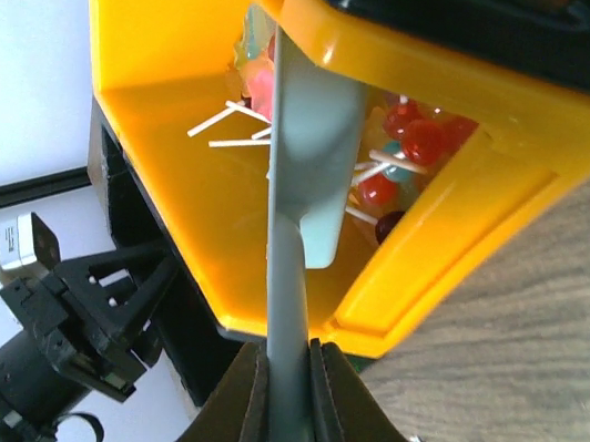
the point at 281,394 range from camera: 8 centimeters
estimated 3D distance, the point at 323,356 to the point at 335,133: 5 centimeters
range to the point at 420,314: 14 centimeters
camera-to-point at 335,133 distance: 11 centimeters
3D dist the point at 504,418 to the point at 358,331: 7 centimeters
distance from camera to the point at 358,331: 16 centimeters
measured depth of the point at 323,356: 8 centimeters
